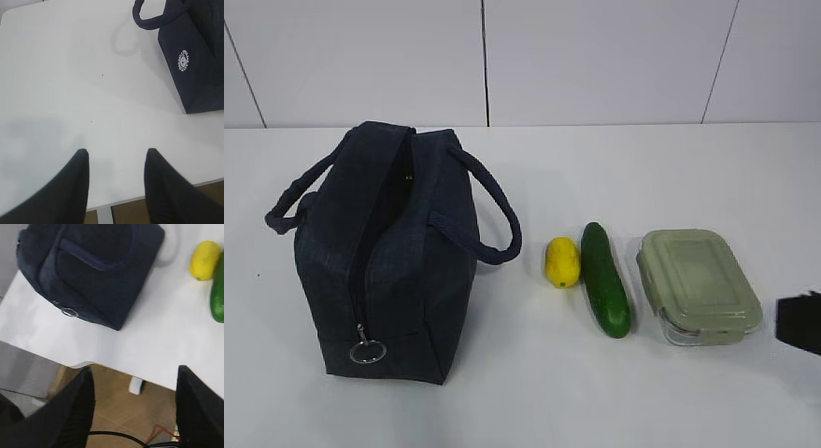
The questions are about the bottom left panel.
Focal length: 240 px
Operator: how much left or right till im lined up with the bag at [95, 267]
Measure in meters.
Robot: left by 0.052
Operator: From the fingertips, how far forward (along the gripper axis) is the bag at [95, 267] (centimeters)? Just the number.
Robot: 28.0
